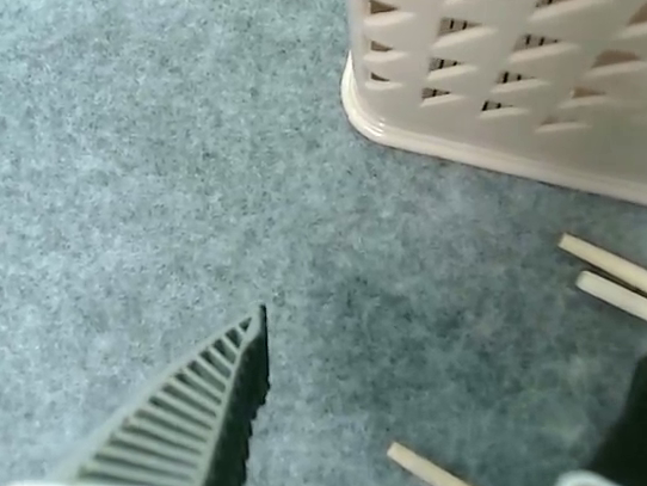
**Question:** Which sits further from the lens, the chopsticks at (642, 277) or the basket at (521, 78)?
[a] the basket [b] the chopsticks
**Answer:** b

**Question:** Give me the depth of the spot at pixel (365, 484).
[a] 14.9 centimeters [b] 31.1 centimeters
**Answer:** a

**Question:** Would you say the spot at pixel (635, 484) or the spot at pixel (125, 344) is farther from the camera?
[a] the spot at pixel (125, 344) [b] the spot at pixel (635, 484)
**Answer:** a

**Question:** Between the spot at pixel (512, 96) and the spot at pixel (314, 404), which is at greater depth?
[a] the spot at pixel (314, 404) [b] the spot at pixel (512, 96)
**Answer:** a

